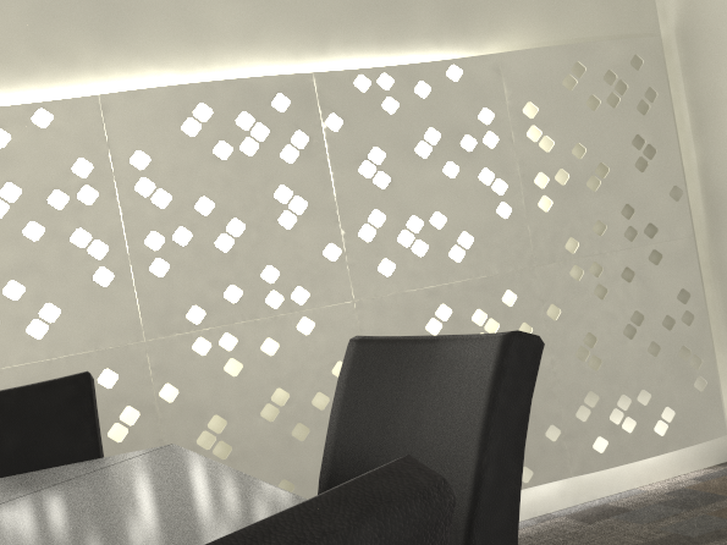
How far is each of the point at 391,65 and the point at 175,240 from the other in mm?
835

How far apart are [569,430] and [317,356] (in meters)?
0.84

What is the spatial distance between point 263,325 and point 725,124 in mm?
1571

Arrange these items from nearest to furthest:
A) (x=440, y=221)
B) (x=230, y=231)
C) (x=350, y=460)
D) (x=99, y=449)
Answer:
(x=350, y=460) < (x=99, y=449) < (x=230, y=231) < (x=440, y=221)

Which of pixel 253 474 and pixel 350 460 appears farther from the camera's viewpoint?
pixel 253 474

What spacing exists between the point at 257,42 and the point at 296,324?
2.63 ft

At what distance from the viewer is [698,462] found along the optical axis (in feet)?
11.6

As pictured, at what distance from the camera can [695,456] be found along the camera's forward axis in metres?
3.52

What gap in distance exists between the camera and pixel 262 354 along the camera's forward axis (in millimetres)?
2964

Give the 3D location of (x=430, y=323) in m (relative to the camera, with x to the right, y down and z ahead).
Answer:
(0.20, 0.15, 3.21)

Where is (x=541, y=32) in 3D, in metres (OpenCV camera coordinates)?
(0.56, -0.75, 3.41)

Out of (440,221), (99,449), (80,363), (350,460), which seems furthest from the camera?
(440,221)

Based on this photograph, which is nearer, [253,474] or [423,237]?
[253,474]

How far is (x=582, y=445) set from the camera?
3.28 metres

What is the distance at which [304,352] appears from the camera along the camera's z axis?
301 centimetres

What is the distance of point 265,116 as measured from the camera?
298 centimetres

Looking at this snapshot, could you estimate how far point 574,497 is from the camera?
3348mm

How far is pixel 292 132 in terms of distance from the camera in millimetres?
3016

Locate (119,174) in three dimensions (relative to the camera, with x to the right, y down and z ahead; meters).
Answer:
(-0.64, -0.26, 2.84)

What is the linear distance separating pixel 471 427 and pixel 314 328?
2.06 m

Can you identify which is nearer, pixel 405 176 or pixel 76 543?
pixel 76 543

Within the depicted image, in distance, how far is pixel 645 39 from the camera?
3460 mm

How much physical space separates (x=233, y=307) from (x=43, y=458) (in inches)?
52.4
